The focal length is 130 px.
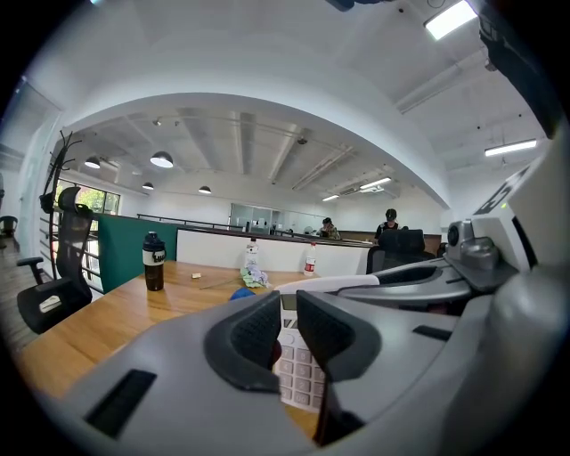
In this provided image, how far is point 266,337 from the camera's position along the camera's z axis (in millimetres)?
81

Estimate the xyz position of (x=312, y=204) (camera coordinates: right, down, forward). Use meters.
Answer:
(1.159, -0.910, 5.590)

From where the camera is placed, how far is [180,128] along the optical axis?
8.365 ft

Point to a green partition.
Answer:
(134,254)

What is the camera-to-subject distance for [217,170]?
472.6 centimetres

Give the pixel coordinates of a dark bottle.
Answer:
[155,261]

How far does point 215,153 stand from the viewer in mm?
3898

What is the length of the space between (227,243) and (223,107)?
1264 mm

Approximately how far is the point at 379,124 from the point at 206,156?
4957 mm

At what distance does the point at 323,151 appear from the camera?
11.239 ft

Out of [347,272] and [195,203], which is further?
[195,203]

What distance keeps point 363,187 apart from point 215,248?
4669 millimetres

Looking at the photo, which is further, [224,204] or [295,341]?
[224,204]

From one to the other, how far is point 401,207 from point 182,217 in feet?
26.509

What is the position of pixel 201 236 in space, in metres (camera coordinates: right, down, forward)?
(-0.517, 0.067, 0.753)

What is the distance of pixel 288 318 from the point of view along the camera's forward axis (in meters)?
0.117

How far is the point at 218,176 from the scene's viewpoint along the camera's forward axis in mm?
4930

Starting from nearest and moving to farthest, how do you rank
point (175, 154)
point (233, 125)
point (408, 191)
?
point (233, 125), point (408, 191), point (175, 154)

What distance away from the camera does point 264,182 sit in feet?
17.430

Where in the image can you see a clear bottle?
(311, 259)
